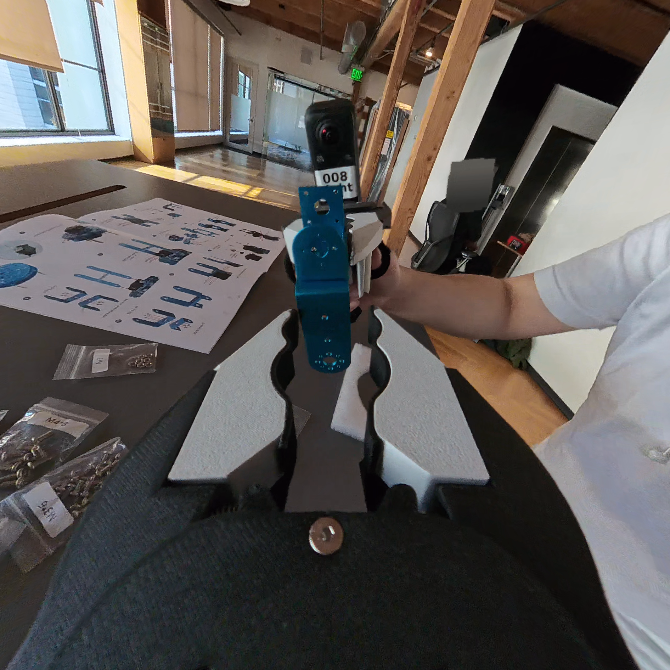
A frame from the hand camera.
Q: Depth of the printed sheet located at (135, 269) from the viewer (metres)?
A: The camera is 0.34 metres from the printed sheet located at (135, 269).
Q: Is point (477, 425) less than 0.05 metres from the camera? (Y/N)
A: N.
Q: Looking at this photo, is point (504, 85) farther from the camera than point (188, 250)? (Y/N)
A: Y.
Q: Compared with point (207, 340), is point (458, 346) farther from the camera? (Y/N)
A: Y.
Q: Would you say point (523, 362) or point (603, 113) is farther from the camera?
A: Point (603, 113), by depth.
